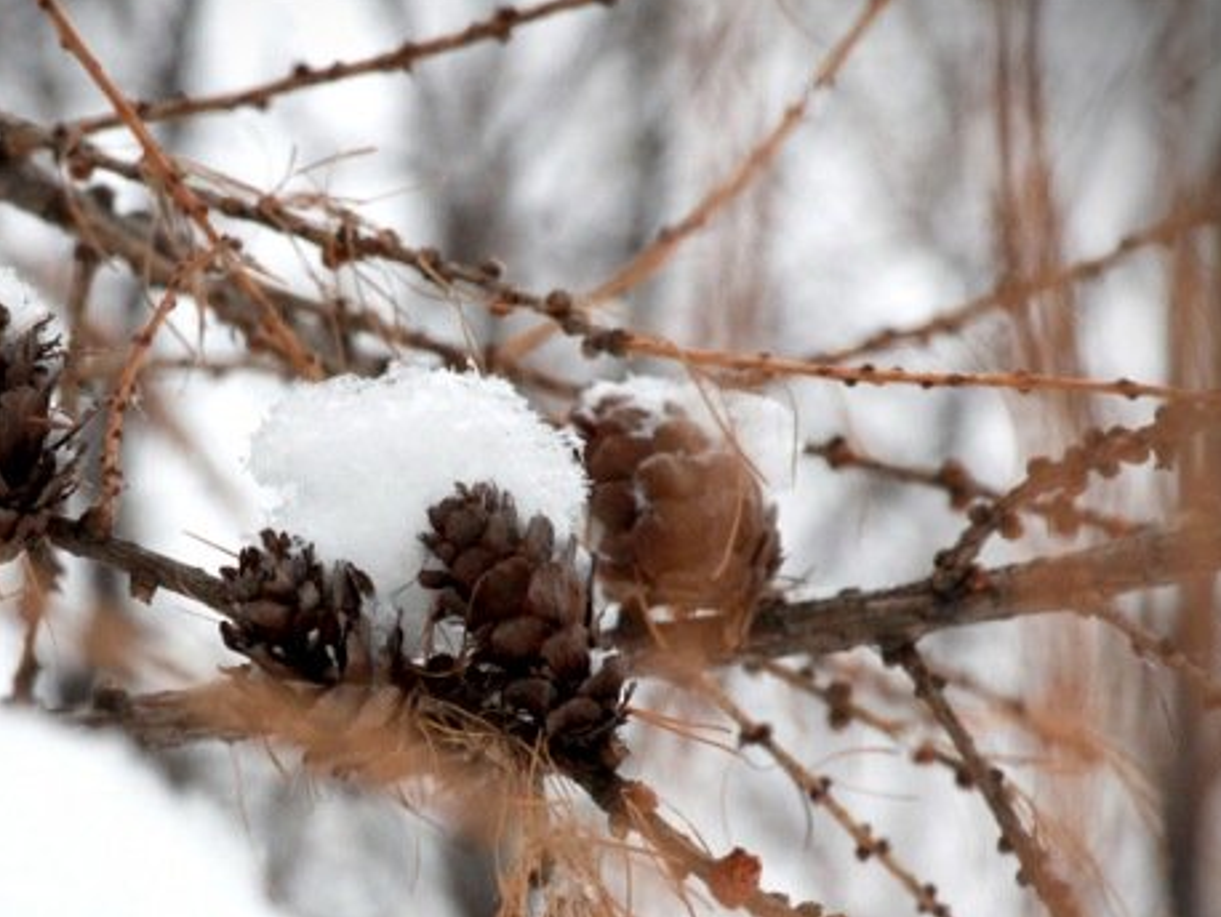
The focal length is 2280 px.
The spot at pixel (x=1025, y=334) and the pine cone located at (x=521, y=625): which is further from the camera? Answer: the spot at pixel (x=1025, y=334)
Tell me the distance between the cluster of pine cones located at (x=531, y=587) and the pine cone located at (x=521, y=625). In m, please. Answer: 0.004 m
Depth estimate for the cluster of pine cones located at (x=531, y=587), please. In m, please. Answer: 0.213 m
What's the depth to the spot at pixel (x=553, y=585)? In m, please. Answer: 0.213 m
Along the viewing direction, how far away is the spot at pixel (x=534, y=747)? In m, please. Answer: 0.214 m
Estimate the distance between the camera and the spot at pixel (x=563, y=867). In m, please. Answer: 0.224 m
